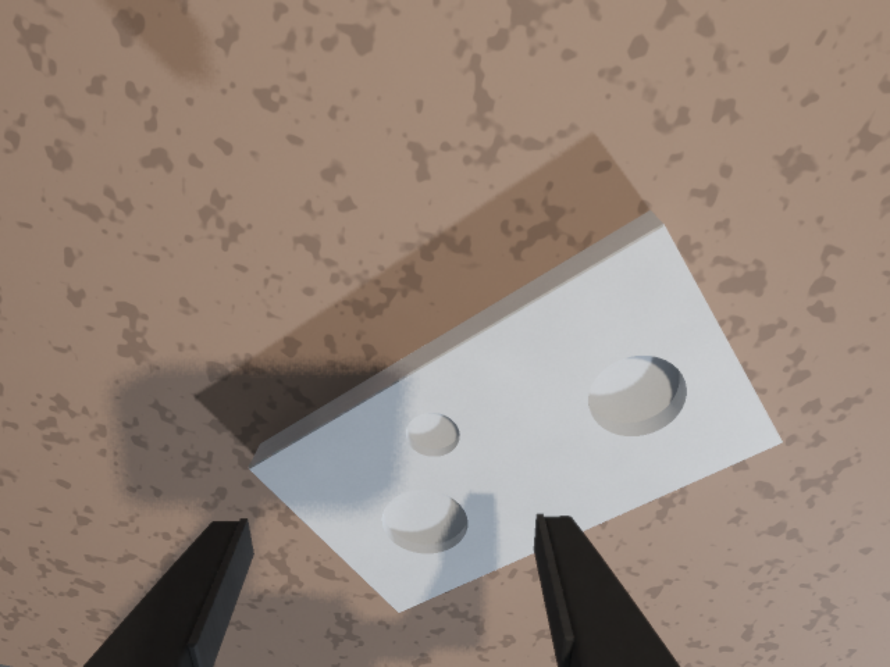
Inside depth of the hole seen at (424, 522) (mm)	4
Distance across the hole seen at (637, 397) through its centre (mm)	28
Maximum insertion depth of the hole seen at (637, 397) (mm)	7
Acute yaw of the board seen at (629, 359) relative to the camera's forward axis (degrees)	51
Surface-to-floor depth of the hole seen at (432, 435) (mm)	4
